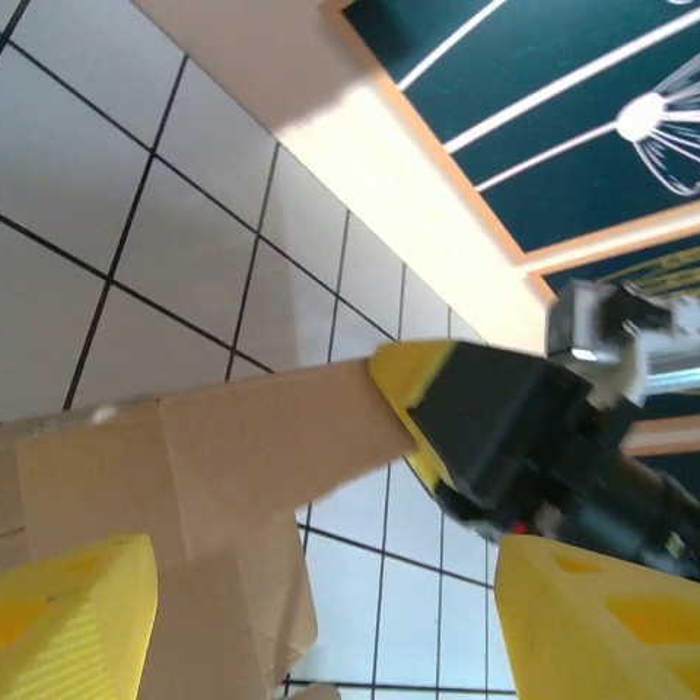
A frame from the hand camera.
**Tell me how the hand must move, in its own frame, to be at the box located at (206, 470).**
Left: 3.5 centimeters, down: 3.9 centimeters and forward: 7.4 centimeters.

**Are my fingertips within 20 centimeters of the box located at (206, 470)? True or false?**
True.

